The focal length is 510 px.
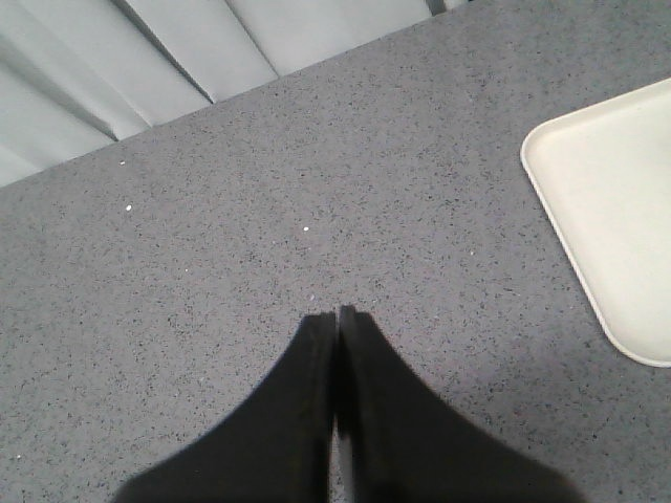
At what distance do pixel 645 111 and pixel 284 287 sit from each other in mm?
342

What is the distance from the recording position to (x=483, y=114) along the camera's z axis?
49.1 centimetres

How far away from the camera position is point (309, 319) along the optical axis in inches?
4.58

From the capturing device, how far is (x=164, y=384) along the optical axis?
46.1 centimetres

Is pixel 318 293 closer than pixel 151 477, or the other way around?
pixel 151 477

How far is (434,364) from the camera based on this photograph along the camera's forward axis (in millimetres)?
390

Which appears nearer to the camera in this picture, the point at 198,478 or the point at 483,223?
the point at 198,478

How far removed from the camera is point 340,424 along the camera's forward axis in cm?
10.7

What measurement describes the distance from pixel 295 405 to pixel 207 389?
1.301 feet

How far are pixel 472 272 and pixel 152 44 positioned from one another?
0.410m

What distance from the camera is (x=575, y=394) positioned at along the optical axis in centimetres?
34.8

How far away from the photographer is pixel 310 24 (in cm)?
57.5

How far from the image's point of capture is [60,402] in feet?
1.609

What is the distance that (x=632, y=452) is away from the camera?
1.053 ft

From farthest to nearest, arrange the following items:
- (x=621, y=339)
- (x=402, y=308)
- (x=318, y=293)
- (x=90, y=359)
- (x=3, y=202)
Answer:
(x=3, y=202) → (x=90, y=359) → (x=318, y=293) → (x=402, y=308) → (x=621, y=339)

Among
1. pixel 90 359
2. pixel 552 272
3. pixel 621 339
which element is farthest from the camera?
pixel 90 359

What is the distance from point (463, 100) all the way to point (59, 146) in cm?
49.9

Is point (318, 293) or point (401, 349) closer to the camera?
point (401, 349)

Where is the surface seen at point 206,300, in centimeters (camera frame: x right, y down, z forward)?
(-12.4, 6.9, 49.2)

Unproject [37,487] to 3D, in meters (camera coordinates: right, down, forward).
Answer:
(-0.262, 0.228, 0.453)

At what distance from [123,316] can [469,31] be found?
46.5 centimetres

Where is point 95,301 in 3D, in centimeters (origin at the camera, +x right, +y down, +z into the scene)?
(-25.1, 7.6, 54.0)

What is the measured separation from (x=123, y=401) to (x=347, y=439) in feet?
1.434
